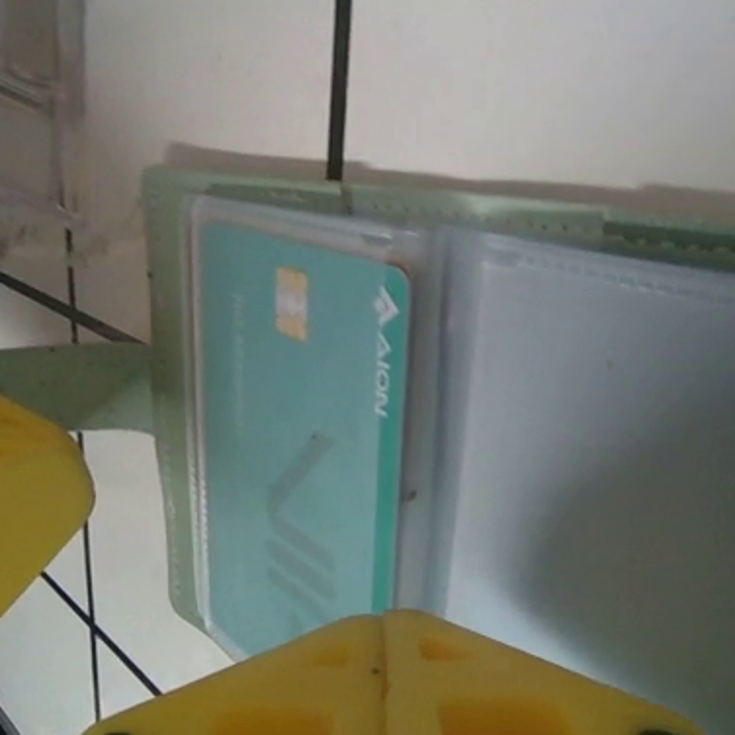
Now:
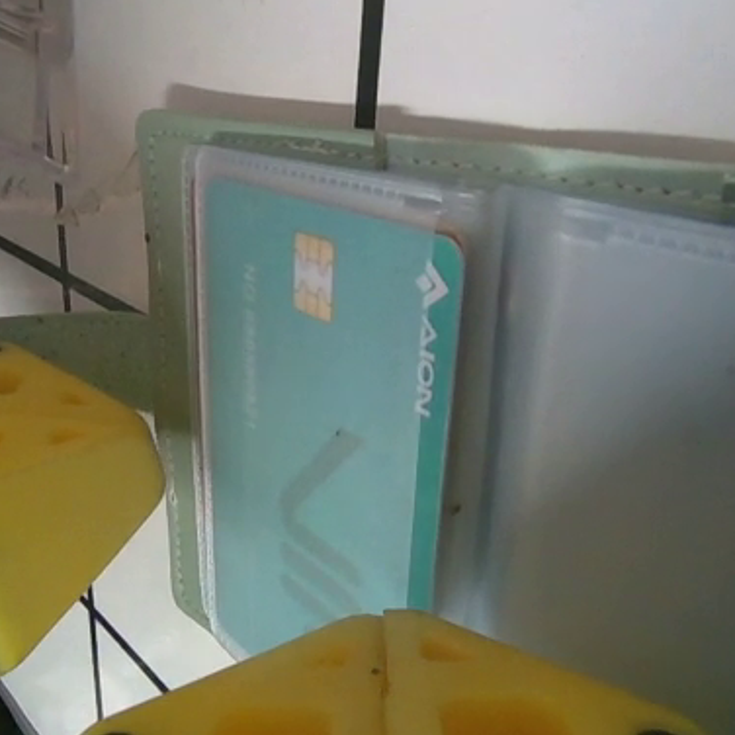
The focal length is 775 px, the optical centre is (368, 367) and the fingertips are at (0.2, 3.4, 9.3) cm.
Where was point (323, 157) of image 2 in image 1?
[299, 204]
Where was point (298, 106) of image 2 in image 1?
[279, 162]
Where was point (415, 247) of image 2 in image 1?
[371, 276]
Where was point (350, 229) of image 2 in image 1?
[320, 263]
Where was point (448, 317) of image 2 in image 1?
[399, 333]
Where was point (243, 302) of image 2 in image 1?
[233, 327]
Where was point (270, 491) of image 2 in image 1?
[258, 492]
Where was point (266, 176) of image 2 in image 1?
[252, 221]
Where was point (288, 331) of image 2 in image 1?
[271, 350]
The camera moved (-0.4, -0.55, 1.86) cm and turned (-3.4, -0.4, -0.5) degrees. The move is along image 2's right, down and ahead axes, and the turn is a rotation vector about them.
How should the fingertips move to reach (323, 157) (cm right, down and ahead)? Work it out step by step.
In image 1: (299, 204)
Lens distortion: small
Without the rotation = (299, 204) rotated by (3.4, 0.4, 0.5) degrees = (305, 155)
Parallax in x = 305 − 323 = -18 px
Pixels from centre = 305 − 368 = -63 px
Depth = (focal length × move right − pixels from centre × move ahead) / parallax = (775 × (-0.4) − (-63) × 1.86) / (-18) = (-310 − (-117.18)) / (-18) = -192.82 / (-18) = 10.7 cm
Right of the camera = (x − centre x) × depth / focal length = (323 − 368) × 10.7 / 775 = -0.6 cm
Down from the camera = (y − centre y) × depth / focal length = (157 − 367) × 10.7 / 775 = -2.9 cm
Offset = (right, down, depth) − fingertips = (-0.6, -2.9, 10.7) − (0.2, 3.4, 9.3) = (-0.8, -6.3, 1.4) cm
Would closing now pinch that exact spot? no
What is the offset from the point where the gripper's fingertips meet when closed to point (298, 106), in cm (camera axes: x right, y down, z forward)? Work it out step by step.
In image 1: (279, 162)
Lens distortion: small
Without the rotation = (279, 162) rotated by (3.4, 0.4, 0.5) degrees = (285, 111)
Parallax in x = 285 − 298 = -13 px
Pixels from centre = 285 − 368 = -83 px
Depth = (focal length × move right − pixels from centre × move ahead) / parallax = (775 × (-0.4) − (-83) × 1.86) / (-13) = (-310 − (-154.38)) / (-13) = -155.62 / (-13) = 12.0 cm
Right of the camera = (x − centre x) × depth / focal length = (298 − 368) × 12.0 / 775 = -1.1 cm
Down from the camera = (y − centre y) × depth / focal length = (106 − 367) × 12.0 / 775 = -4.0 cm
Offset = (right, down, depth) − fingertips = (-1.1, -4.0, 12.0) − (0.2, 3.4, 9.3) = (-1.3, -7.4, 2.7) cm
Would closing now pinch that exact spot? no
